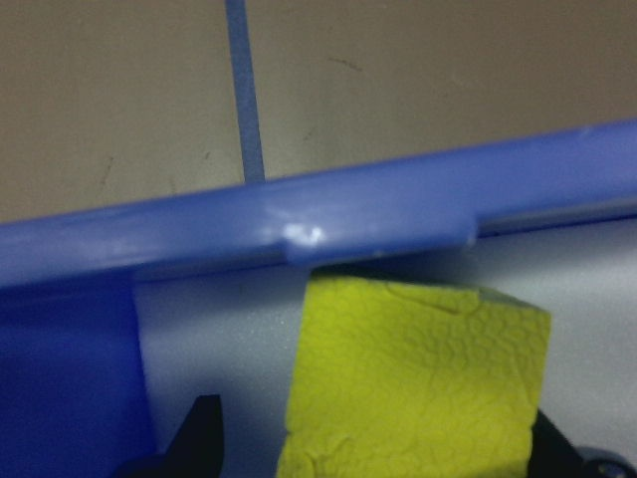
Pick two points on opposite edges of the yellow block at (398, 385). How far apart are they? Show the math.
Physical size ≈ 6.0 cm
Edges: (292, 375), (539, 399)
Apparent size = √((539 - 292)² + (399 - 375)²) = 248 px
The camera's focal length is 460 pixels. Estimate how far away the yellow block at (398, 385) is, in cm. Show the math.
Distance from the camera = focal length × physical size / apparent size = 460 × 6.0 / 248 = 11.1 cm
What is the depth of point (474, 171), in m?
0.071
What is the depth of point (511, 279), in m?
0.170
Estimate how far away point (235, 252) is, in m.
0.077
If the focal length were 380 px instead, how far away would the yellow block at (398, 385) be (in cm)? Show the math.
Distance from the camera = focal length × physical size / apparent size = 380 × 6.0 / 248 = 9.2 cm
